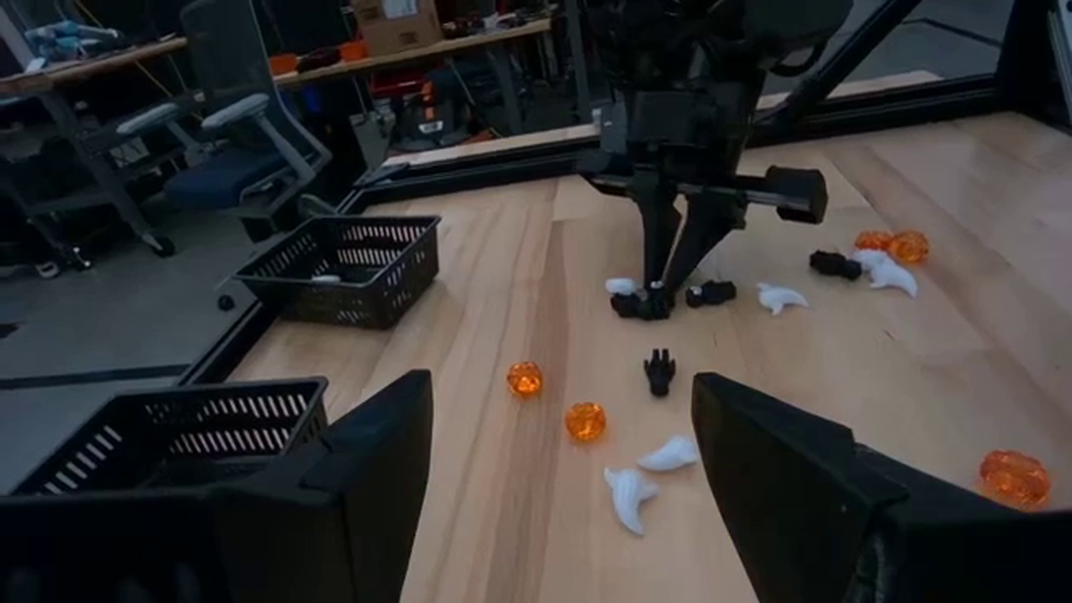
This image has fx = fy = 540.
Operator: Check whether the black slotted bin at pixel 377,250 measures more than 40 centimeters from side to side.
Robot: No
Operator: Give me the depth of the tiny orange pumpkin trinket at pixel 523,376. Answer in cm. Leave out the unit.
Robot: 34.9
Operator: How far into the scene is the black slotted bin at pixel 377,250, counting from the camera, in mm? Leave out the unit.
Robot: 516
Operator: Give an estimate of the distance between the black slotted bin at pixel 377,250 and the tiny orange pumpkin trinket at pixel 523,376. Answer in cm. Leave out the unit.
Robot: 24.2
